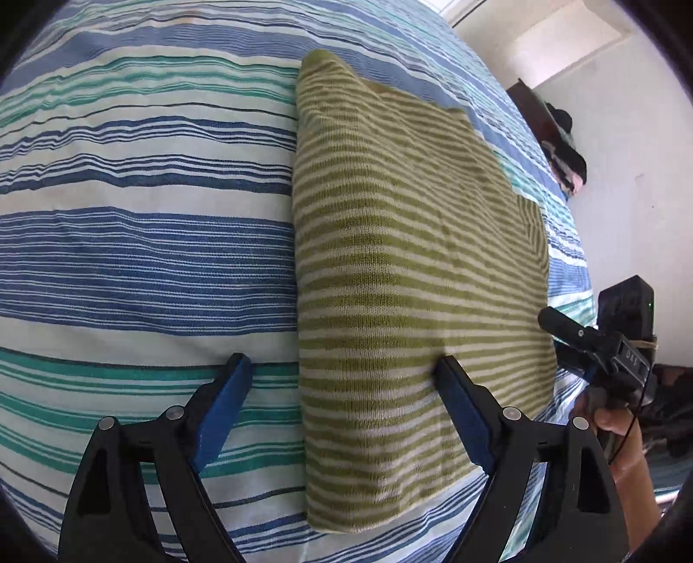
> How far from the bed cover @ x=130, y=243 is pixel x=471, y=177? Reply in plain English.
Close to 21.3 cm.
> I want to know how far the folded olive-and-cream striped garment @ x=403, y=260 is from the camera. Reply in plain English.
The depth is 10.4 cm.
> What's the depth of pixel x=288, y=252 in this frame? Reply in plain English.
It's 11.6 cm away.
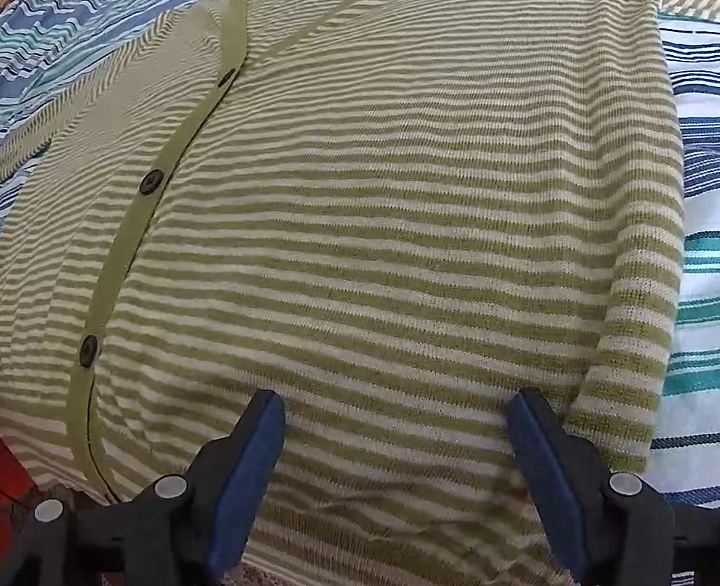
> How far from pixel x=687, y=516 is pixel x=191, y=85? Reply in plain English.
Close to 31.8 cm.
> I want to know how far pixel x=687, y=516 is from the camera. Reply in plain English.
The depth is 6.0 cm.
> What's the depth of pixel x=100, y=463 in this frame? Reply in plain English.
It's 15.4 cm away.
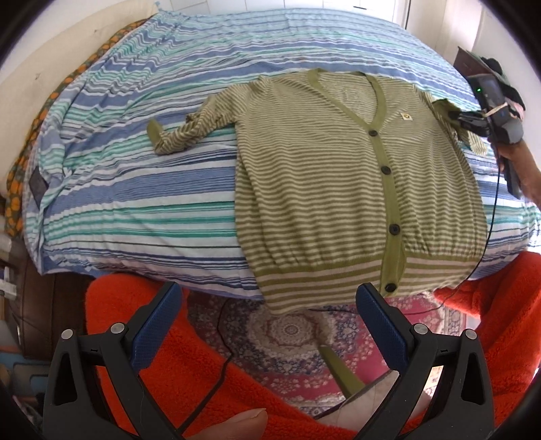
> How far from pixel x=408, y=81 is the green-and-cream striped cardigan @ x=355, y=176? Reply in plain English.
Close to 43.2 cm.
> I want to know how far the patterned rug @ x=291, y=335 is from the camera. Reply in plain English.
The depth is 60.5 cm.
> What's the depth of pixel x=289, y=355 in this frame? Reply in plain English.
It's 57.9 cm away.
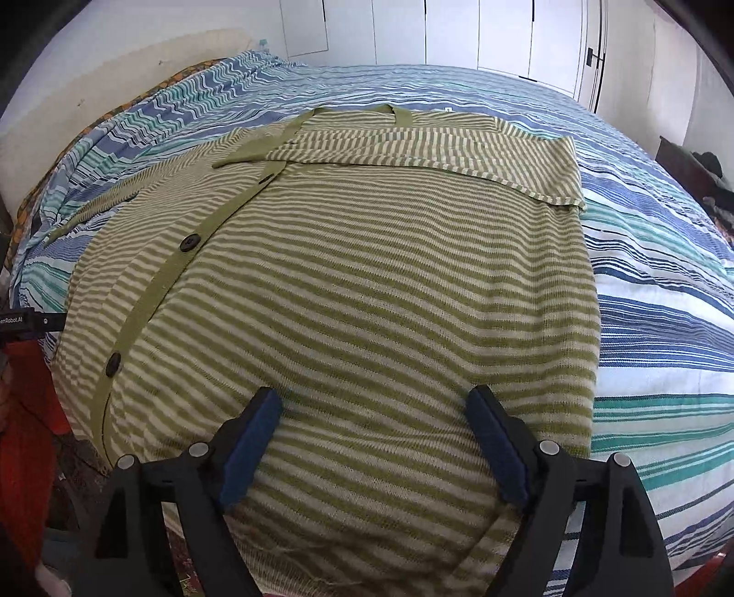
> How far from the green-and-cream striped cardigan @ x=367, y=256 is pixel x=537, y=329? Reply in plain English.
Close to 8.6 cm.
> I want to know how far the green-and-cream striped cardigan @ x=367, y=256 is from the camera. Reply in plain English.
The depth is 13.3 cm.
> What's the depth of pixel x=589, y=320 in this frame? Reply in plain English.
It's 10.2 cm away.
